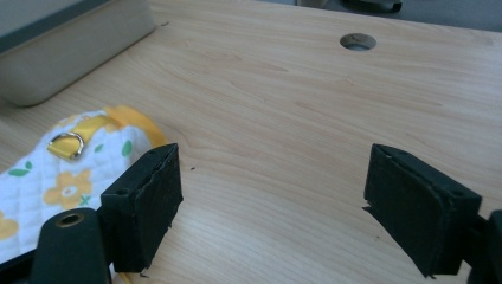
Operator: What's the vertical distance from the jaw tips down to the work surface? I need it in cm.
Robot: 10.9 cm
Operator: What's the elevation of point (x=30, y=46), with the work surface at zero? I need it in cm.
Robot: 6.9 cm
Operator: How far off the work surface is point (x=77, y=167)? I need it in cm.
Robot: 6.3 cm
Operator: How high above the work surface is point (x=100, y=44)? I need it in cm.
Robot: 3.0 cm
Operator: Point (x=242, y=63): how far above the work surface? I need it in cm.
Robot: 0.0 cm
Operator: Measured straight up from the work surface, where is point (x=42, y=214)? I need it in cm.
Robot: 6.0 cm
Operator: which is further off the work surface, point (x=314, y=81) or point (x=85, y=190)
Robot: Point (x=85, y=190)
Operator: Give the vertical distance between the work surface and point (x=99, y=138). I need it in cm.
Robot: 6.6 cm
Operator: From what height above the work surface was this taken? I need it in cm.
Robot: 19.9 cm
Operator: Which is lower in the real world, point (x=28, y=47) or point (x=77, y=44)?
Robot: Point (x=77, y=44)
